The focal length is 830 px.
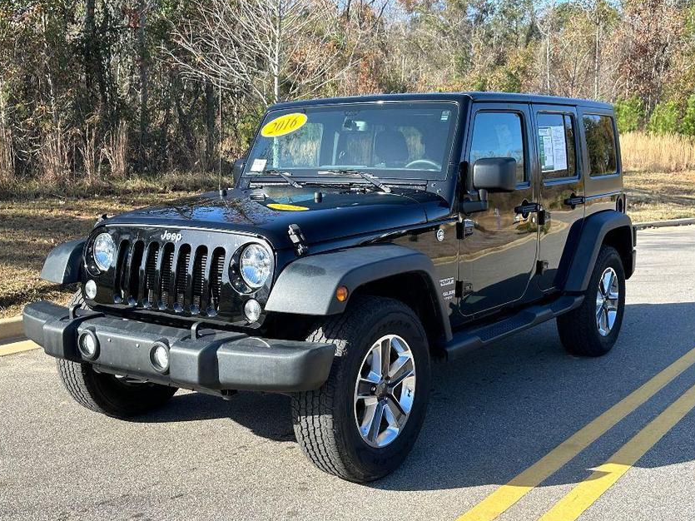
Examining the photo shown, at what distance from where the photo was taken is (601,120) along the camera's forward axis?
268 inches

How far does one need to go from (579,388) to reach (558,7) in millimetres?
42149

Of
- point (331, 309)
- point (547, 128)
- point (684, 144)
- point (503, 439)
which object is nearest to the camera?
point (331, 309)

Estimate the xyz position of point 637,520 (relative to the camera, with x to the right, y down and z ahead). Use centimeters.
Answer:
(127, 114, 366)

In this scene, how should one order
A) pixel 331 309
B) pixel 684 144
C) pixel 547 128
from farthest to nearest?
pixel 684 144 > pixel 547 128 > pixel 331 309

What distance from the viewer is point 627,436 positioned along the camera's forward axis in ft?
15.4

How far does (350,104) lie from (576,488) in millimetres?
2701

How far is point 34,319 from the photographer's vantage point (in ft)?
14.1

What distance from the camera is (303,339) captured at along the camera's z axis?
4.07m

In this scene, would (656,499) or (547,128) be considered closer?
(656,499)

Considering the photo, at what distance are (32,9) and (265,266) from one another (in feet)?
43.6

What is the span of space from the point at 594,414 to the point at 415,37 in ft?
128

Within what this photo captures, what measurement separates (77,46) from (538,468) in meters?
14.5

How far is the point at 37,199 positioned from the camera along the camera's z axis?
42.5ft

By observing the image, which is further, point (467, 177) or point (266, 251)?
point (467, 177)

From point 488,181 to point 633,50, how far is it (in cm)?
3096

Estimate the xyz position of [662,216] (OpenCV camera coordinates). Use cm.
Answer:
(631, -87, 1678)

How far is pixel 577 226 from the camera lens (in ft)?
20.3

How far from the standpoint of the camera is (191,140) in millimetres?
18052

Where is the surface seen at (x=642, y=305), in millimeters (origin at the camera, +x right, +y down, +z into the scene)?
(2951, 453, 8365)

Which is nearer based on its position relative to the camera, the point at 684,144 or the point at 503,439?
the point at 503,439

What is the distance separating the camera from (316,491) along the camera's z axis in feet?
12.9

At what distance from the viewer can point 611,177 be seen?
6.81m
